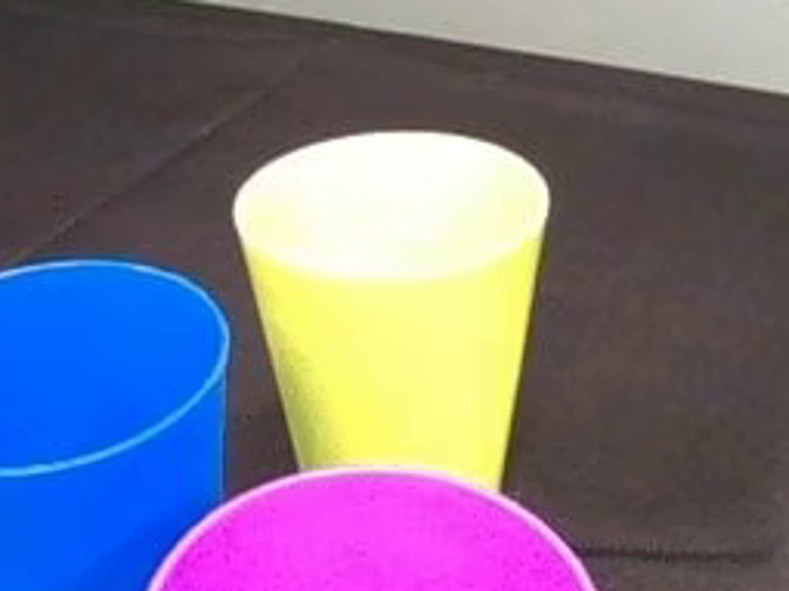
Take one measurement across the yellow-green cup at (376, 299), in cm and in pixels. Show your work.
Actual span ≈ 5.6 cm
Edge pixels: (251, 285), (531, 317)
Apparent span = sqrt((531 - 251)^2 + (317 - 285)^2) = 282 px
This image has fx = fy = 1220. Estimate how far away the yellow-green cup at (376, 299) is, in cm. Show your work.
Distance = focal length * actual span / apparent span = 1220 * 5.6 / 282 = 24.2 cm
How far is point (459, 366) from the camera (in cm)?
23.6
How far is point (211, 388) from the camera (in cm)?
19.9
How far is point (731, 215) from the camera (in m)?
0.401
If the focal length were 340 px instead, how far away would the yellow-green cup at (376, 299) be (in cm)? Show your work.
Distance = focal length * actual span / apparent span = 340 * 5.6 / 282 = 6.8 cm
